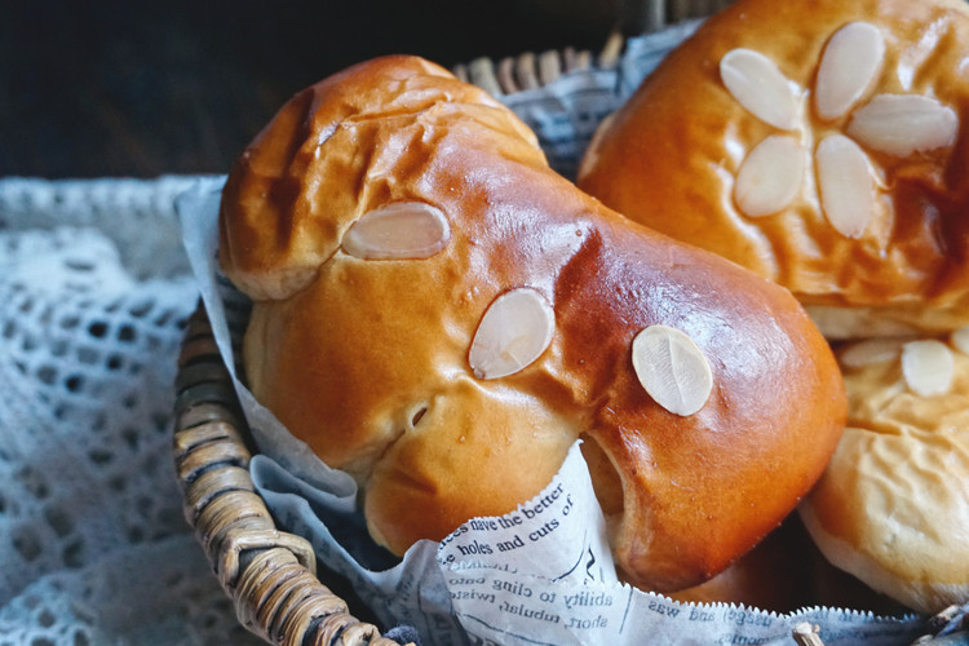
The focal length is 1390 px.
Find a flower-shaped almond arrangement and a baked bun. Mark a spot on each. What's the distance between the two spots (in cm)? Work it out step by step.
Flower-shaped almond arrangement: at (833, 147), depth ≈ 29.6 cm
Baked bun: at (509, 331), depth ≈ 25.8 cm
Difference across the image ≈ 8.0 cm
Depth difference = 29.6 − 25.8 = 3.8 cm
Total distance = √(difference across the image² + depth difference²) = √(8.0² + 3.8²) = 8.9 cm
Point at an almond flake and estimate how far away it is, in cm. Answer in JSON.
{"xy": [903, 124], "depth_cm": 29.2}
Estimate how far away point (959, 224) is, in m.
0.291
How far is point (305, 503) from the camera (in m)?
0.270
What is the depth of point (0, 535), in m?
0.317
